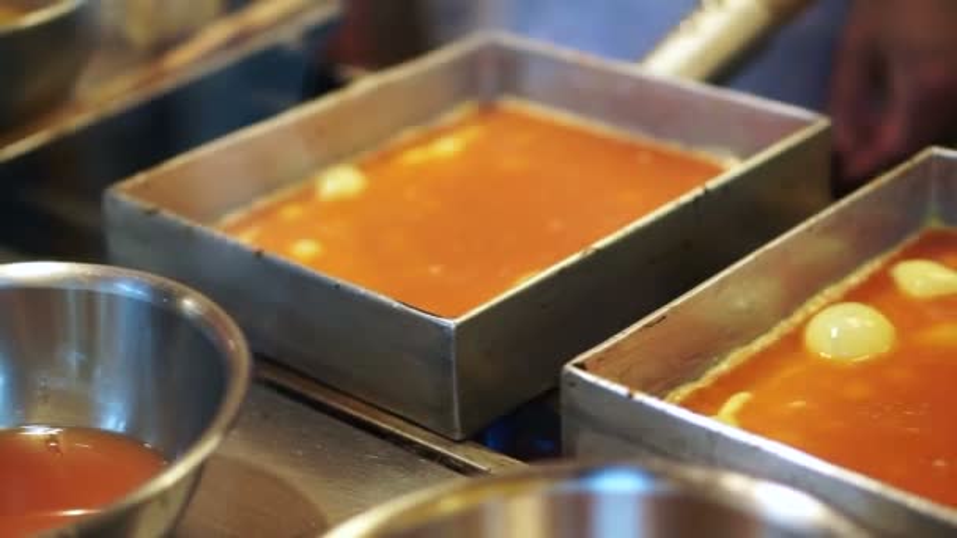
> depth from camera for the rectangular metal pan at x=521, y=318
(in centimeters)
86.3 centimetres
